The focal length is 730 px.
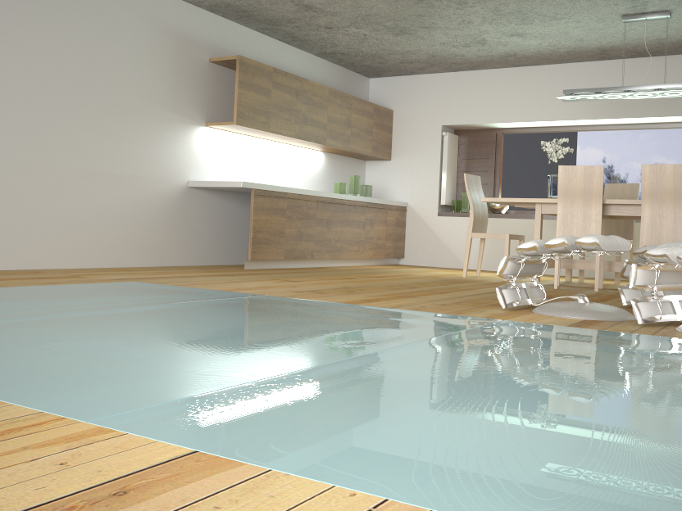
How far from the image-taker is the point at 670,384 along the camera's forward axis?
80.3 inches

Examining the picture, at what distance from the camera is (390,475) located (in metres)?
1.19

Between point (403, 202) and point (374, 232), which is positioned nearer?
point (374, 232)

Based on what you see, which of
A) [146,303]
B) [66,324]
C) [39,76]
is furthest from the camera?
[39,76]

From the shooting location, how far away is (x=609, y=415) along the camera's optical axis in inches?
64.8

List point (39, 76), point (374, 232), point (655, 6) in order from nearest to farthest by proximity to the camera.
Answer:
point (39, 76) → point (655, 6) → point (374, 232)

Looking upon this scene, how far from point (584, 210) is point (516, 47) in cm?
255

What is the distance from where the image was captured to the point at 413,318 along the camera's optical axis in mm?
3409

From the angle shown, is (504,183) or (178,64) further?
(504,183)

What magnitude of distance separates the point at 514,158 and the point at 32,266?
5794 mm

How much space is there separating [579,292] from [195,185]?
3.56 meters

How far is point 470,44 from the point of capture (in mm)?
7617

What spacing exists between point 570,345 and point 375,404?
1.31 metres

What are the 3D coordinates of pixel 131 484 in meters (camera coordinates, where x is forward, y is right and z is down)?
(1.11, -0.31, 0.34)

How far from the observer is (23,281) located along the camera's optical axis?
4.50m

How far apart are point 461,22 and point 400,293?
3317 mm

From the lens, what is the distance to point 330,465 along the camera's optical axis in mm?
1225

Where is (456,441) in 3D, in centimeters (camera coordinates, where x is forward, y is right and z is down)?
(139, 22, 35)

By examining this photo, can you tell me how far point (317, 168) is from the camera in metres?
8.67

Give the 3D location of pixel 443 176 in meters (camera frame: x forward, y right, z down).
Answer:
(9.05, 1.29, -0.99)

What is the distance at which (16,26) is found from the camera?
17.4ft

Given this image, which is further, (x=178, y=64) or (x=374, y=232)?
(x=374, y=232)

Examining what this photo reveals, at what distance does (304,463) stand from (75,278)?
4.00 m
